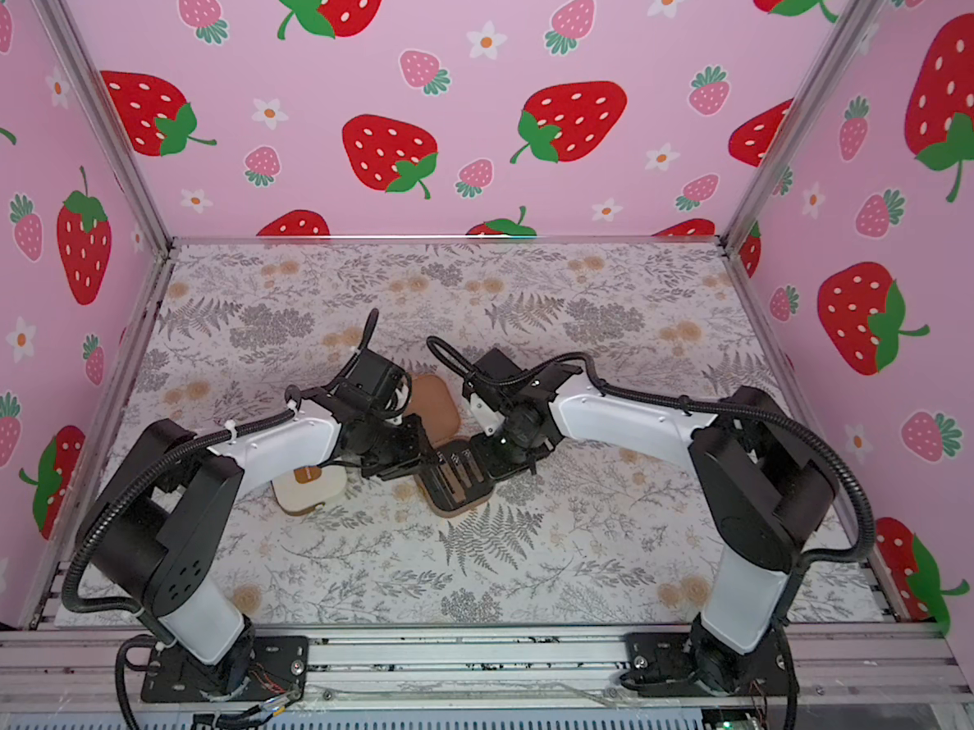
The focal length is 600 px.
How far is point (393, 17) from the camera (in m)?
0.925
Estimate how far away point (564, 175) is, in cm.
114.7
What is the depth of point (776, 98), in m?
1.035
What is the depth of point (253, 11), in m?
0.916
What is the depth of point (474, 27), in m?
0.935
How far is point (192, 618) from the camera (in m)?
0.558
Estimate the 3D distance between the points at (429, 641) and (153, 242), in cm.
91.1
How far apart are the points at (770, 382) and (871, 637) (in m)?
0.382
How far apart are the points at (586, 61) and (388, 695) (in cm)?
95.6
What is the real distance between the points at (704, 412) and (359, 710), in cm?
55.1
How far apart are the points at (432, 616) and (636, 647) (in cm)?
26.2
